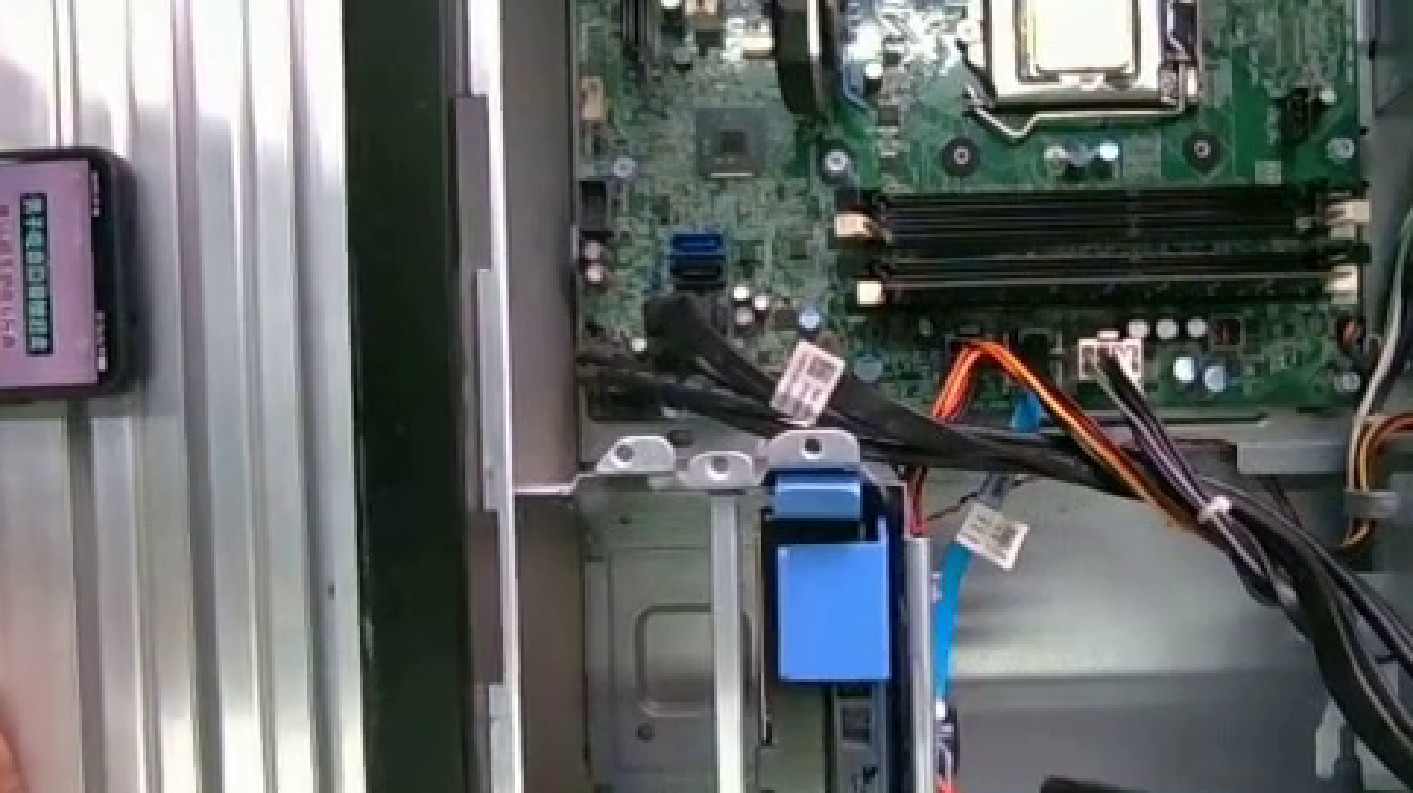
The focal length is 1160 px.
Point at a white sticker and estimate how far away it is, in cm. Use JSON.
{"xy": [993, 536], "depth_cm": 32.3}
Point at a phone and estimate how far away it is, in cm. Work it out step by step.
Position in the image: (16, 238)
Opposite edges: (19, 153), (19, 399)
Apparent span = 399 - 153 = 246 px
Real span ~ 7.9 cm
Depth = focal length * real span / apparent span = 1160 * 7.9 / 246 = 37.3 cm
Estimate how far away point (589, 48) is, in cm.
36.0
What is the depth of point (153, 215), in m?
0.381
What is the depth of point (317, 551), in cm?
38.3
